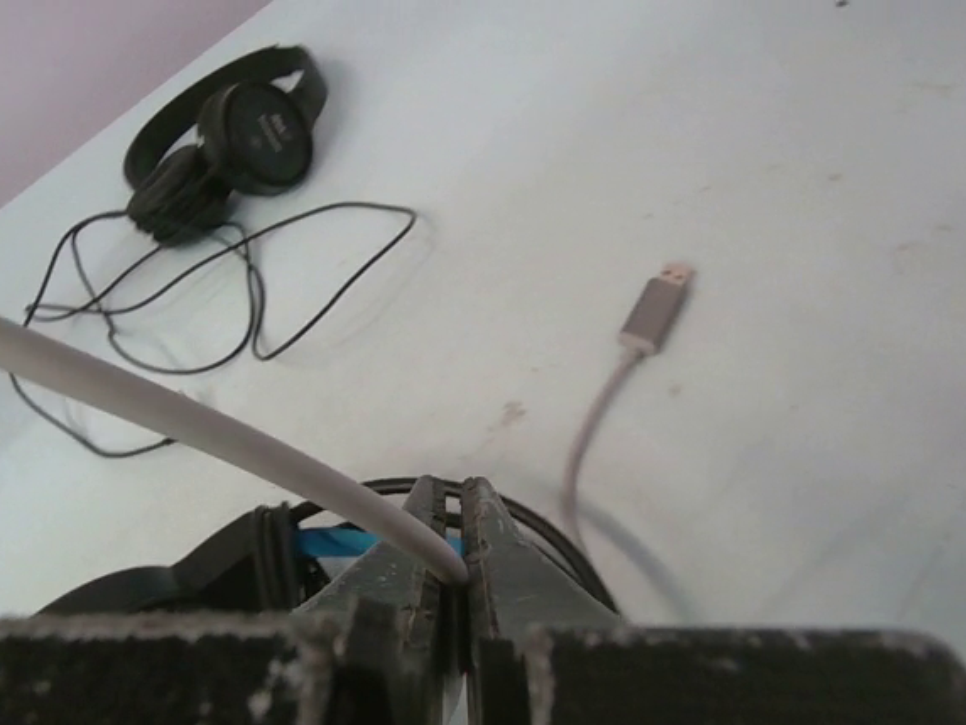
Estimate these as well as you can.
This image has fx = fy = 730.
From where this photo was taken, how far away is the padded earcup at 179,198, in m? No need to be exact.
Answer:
Roughly 0.45 metres
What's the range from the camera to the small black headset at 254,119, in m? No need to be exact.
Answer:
Roughly 0.44 metres
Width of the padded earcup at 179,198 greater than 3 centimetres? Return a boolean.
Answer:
True
